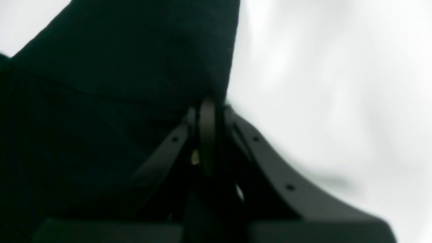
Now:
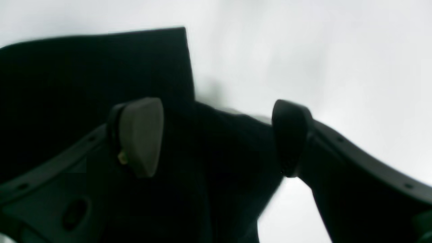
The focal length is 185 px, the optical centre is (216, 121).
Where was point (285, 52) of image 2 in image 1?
out of view
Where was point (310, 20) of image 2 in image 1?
out of view
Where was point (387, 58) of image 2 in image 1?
out of view
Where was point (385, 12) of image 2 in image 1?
out of view
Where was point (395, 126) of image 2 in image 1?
out of view
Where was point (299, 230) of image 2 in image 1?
out of view
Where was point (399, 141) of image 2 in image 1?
out of view
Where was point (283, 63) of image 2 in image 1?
out of view
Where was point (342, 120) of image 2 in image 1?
out of view
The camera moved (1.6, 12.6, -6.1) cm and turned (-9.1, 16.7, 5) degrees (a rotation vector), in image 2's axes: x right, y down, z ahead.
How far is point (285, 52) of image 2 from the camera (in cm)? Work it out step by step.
In image 1: out of view, so can't triangulate
Depth ~ 20.0 cm
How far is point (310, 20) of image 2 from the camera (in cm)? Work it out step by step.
In image 1: out of view, so can't triangulate
Depth ~ 20.1 cm
